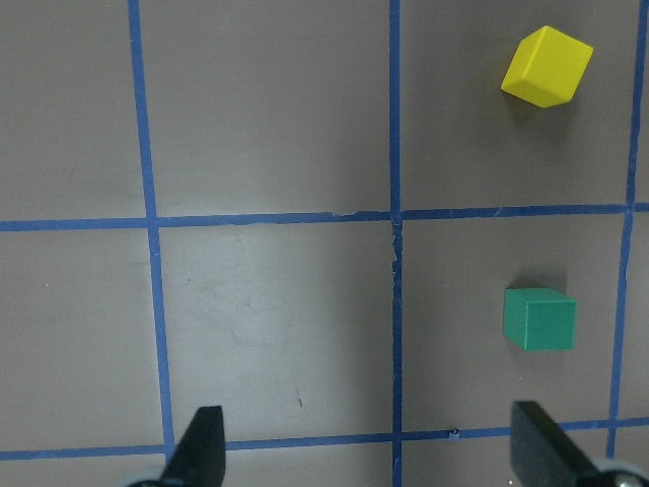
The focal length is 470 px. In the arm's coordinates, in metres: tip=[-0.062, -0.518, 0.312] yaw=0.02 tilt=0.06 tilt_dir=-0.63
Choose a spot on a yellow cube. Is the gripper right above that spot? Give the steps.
Yellow cube: pixel (546, 70)
Where the gripper would land: (324, 256)
Gap right in the image ~ 0.194 m
Gap up in the image ~ 0.172 m
Image right, in the arm's axes = (cos(yaw), sin(yaw)) = (cos(0.02), sin(0.02)) = (1.000, 0.020)
Image up, in the arm's axes = (-sin(yaw), cos(yaw)) = (-0.020, 1.000)
Move = gap right * image right + gap up * image up = 0.194 * (1.000, 0.020) + 0.172 * (-0.020, 1.000) = (0.191, 0.176) m
New position = tip + move = (-0.062, -0.518) + (0.191, 0.176) = (0.129, -0.342) m
Length of the move = sqrt(0.191**2 + 0.176**2) = 0.260 m
Lined up (within 0.02 m)? 0.260 >= 0.02, so no
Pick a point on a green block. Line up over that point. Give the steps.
Green block: pixel (539, 315)
Where the gripper would land: (324, 256)
Gap right in the image ~ 0.202 m
Gap up in the image ~ -0.050 m
Image right, in the arm's axes = (cos(yaw), sin(yaw)) = (cos(0.02), sin(0.02)) = (1.000, 0.020)
Image up, in the arm's axes = (-sin(yaw), cos(yaw)) = (-0.020, 1.000)
Move = gap right * image right + gap up * image up = 0.202 * (1.000, 0.020) + (-0.050) * (-0.020, 1.000) = (0.203, -0.046) m
New position = tip + move = (-0.062, -0.518) + (0.203, -0.046) = (0.141, -0.564) m
Length of the move = sqrt(0.203**2 + (-0.046)**2) = 0.208 m
Lined up to begin with (within 0.02 m)? 0.208 >= 0.02, so no
